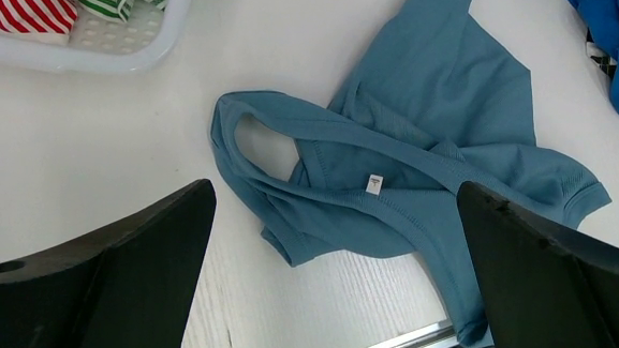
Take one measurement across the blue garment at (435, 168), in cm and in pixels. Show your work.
Physical size ≈ 26.3 cm
Opposite edges: (290, 263), (532, 106)
Size in the image = √((532 − 290)² + (263 − 106)²) = 288 px
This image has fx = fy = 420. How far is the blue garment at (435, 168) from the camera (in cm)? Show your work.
Depth = focal length × physical size ÷ size in the image = 420 × 26.3 ÷ 288 = 38.4 cm
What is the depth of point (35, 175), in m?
0.329
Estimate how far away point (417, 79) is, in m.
0.389
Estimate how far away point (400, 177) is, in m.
0.361
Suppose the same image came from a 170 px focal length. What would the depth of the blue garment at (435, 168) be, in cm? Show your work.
Depth = focal length × physical size ÷ size in the image = 170 × 26.3 ÷ 288 = 15.5 cm
